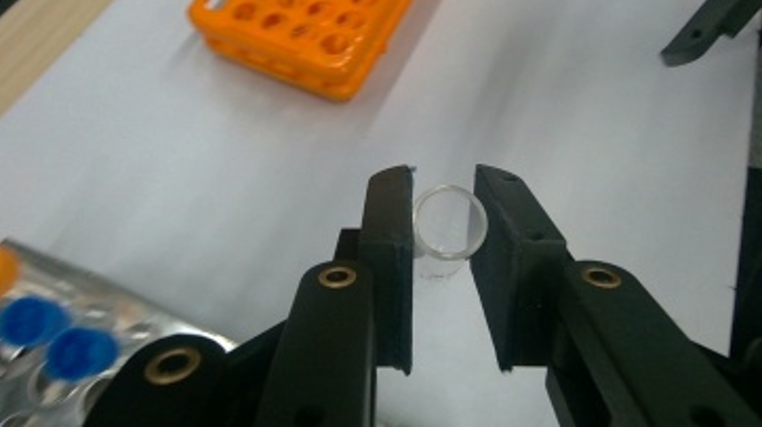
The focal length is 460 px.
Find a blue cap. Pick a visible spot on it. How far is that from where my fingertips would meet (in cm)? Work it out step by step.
Where the fingertips would meet: pixel (441, 200), depth ~ 11.2 cm
Blue cap: pixel (32, 318), depth ~ 14.9 cm
Ahead = object depth - fingertip depth = 14.9 - 11.2 = 3.7 cm
Right of the fingertips ~ -13.2 cm
Down from the fingertips ~ 4.1 cm
Total distance = sqrt(ahead**2 + right**2 + down**2) = sqrt(3.7**2 + (-13.2)**2 + 4.1**2) = 14.3 cm
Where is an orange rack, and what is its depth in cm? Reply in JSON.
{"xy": [295, 11], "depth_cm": 30.6}
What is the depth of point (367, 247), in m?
0.078
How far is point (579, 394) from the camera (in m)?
0.066
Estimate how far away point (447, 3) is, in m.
0.377
